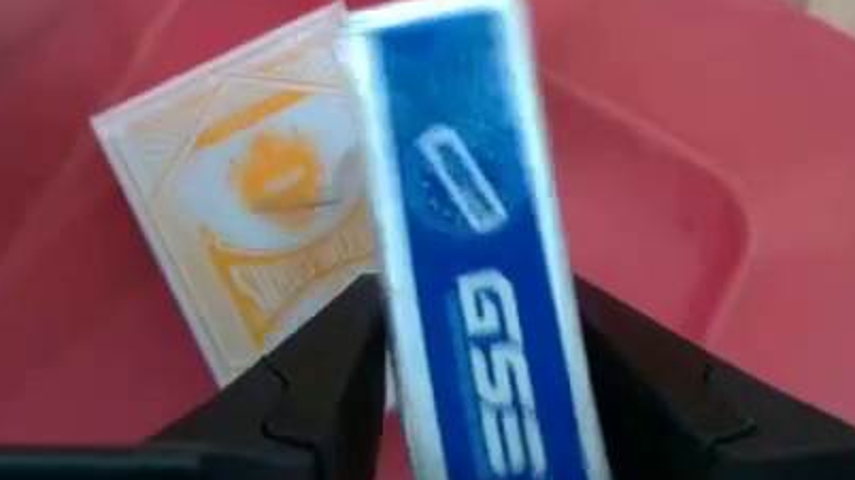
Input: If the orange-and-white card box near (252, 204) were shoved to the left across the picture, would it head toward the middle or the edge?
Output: the edge
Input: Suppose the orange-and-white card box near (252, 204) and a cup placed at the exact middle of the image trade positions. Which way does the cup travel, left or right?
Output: left
